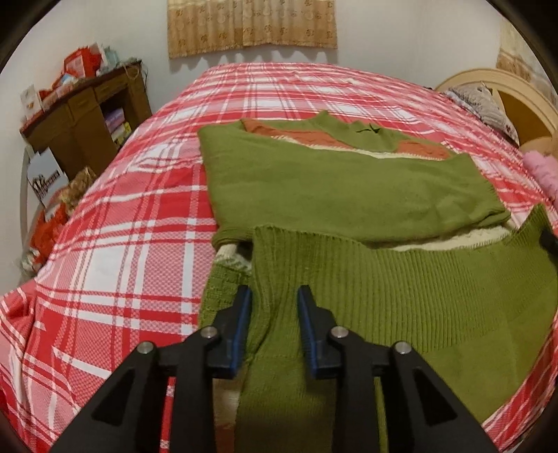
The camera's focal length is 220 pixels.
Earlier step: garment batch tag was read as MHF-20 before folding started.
<question>Estimate the camera's range to the green sweater at x=335, y=195. In centimetres, please.</question>
<answer>Around 16.3 cm.</answer>
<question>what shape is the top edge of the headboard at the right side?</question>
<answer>curved, like an arch</answer>
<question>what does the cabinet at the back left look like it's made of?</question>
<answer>It looks like it's made of wood.</answer>
<question>What's the camera's distance to point x=320, y=106? In centimetres, please.</question>
<answer>Around 35.1 cm.</answer>
<question>Depth reading at point x=208, y=60? In centimetres, please.</question>
<answer>Around 137.5 cm.</answer>
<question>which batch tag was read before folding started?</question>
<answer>The batch tag was MHF-20.</answer>
<question>Need to know the nearer one: point x=406, y=380 or point x=298, y=232.</question>
<answer>Point x=406, y=380.</answer>
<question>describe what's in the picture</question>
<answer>Black gripper fingers are at the bottom of the view, over green fabric items laid on a bed with a red and white checked sheet, with a cluttered wooden cabinet at the back left.</answer>
